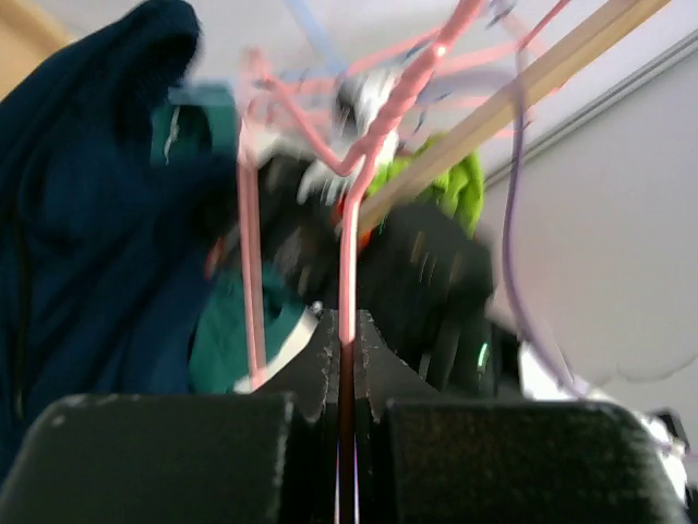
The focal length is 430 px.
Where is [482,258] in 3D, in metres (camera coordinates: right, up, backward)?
(0.070, 0.003, -0.225)

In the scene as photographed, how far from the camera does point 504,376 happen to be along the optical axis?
28.3 centimetres

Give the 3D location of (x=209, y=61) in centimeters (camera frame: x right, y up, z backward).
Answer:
(-24.1, 34.5, -71.8)

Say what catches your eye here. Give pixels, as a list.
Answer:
- hanger (347, 234)

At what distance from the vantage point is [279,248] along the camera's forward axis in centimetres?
28.0

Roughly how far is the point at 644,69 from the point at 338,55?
2.113 feet

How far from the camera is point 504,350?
0.291 m

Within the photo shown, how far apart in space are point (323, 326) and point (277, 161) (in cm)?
17.6

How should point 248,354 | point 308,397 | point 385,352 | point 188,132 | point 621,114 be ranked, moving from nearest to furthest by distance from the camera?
point 308,397
point 385,352
point 248,354
point 188,132
point 621,114

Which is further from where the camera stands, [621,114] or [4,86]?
[621,114]

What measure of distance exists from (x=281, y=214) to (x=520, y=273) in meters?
0.887

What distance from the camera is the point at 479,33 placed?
2.437 feet

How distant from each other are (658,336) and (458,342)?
2.453 feet

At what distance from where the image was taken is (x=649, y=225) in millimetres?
838

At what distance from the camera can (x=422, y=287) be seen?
0.751 feet

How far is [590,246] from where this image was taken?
91.7cm

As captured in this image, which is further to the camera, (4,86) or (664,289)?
(664,289)

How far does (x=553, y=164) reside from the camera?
101.9 cm
